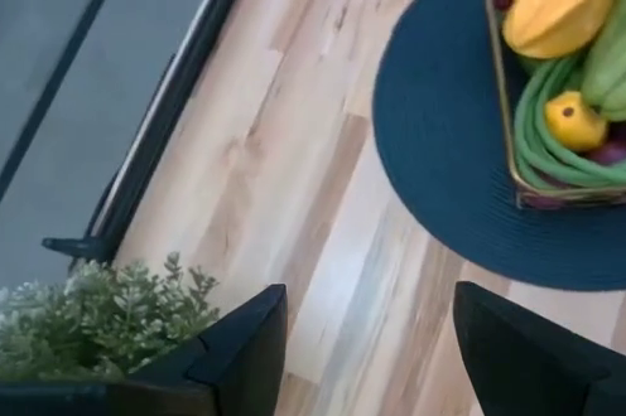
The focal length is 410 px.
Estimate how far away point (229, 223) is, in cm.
44.4
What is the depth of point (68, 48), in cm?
176.9
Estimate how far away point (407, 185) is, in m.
0.408
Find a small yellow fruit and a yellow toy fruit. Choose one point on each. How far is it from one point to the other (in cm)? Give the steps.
Small yellow fruit: pixel (578, 126), depth ~ 30.5 cm
Yellow toy fruit: pixel (550, 27), depth ~ 30.9 cm
Offset in the image plane ~ 8.0 cm
Depth offset = 30.9 - 30.5 = 0.4 cm
Total distance = sqrt(offset in the image plane**2 + depth offset**2) = sqrt(8.0**2 + 0.4**2) = 8.0 cm
